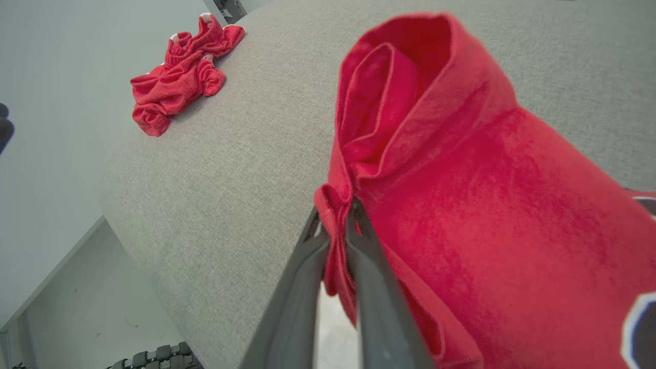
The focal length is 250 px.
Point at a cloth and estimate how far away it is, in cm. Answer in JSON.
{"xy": [167, 88], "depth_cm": 32.2}
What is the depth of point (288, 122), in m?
0.270
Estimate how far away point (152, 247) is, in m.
0.275
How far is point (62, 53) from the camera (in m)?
0.612
